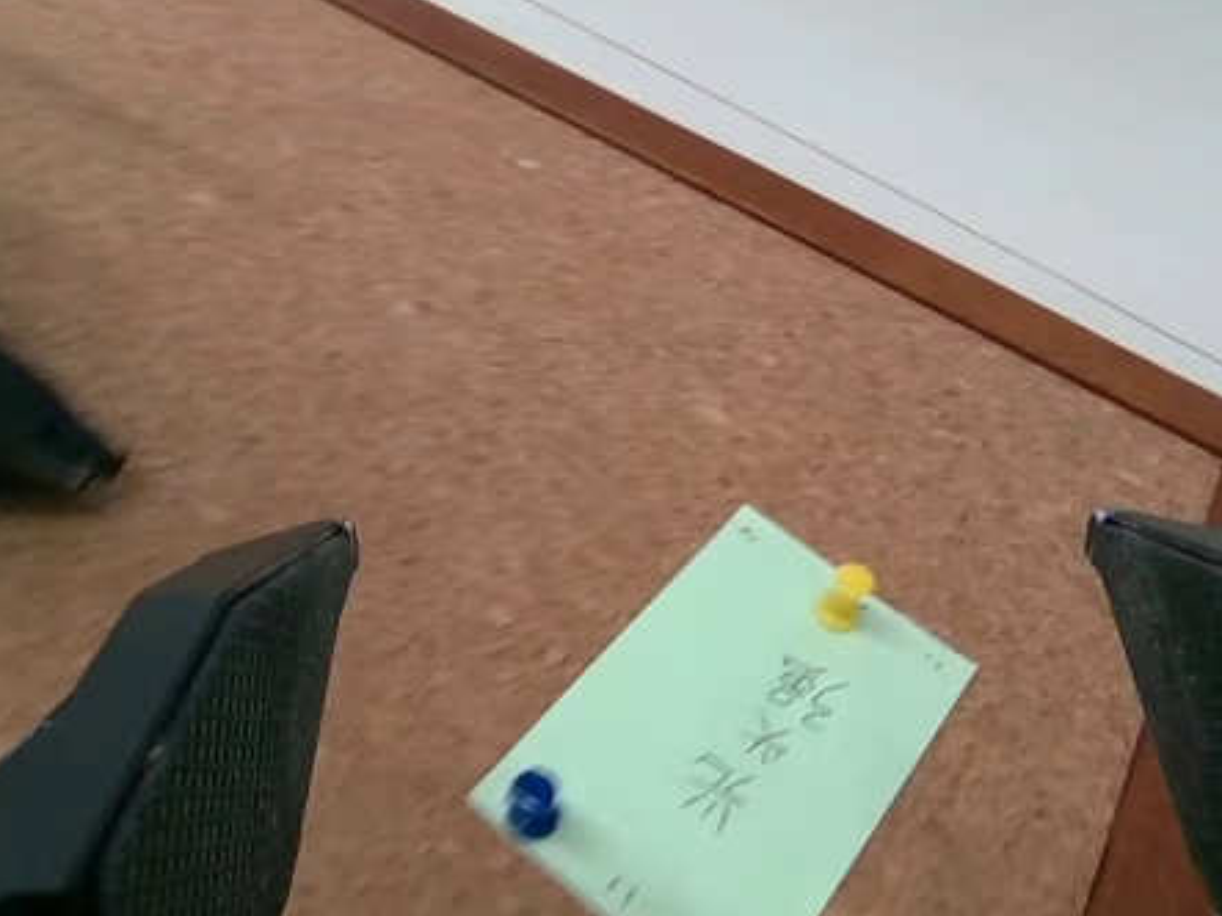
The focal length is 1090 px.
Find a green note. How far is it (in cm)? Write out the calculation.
Location: (726, 754)
Opposite edges: (593, 663), (858, 852)
Size in pixels = √((858 − 593)² + (852 − 663)²) = 325 px
Actual size ≈ 5.0 cm
Depth = focal length × actual size / size in pixels = 1090 × 5.0 / 325 = 16.8 cm
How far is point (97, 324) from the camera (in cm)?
20.7
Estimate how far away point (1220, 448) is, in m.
0.234
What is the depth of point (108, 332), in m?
0.207
